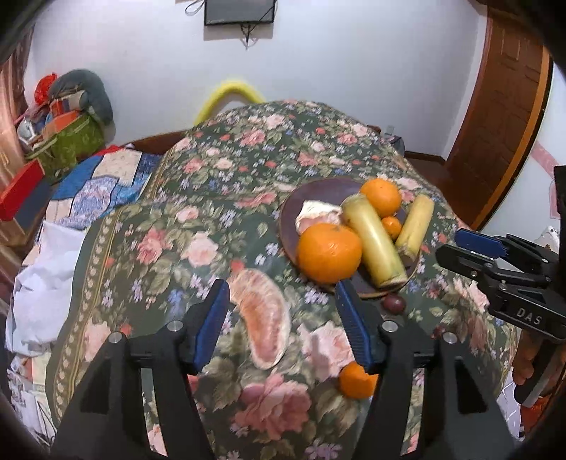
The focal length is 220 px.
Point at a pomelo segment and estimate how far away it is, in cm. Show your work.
Position in the image: (263, 318)
Opposite edges: (242, 319), (287, 302)
Span in the image = √((287 - 242)² + (319 - 302)²) = 48 px
True span ≈ 4.3 cm
Distance = focal length · true span / span in the image = 220 · 4.3 / 48 = 19.7 cm
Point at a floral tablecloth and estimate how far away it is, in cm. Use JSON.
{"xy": [247, 159], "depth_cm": 46.1}
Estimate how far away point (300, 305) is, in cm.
20.6
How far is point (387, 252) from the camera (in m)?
0.206
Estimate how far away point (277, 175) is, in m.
0.438
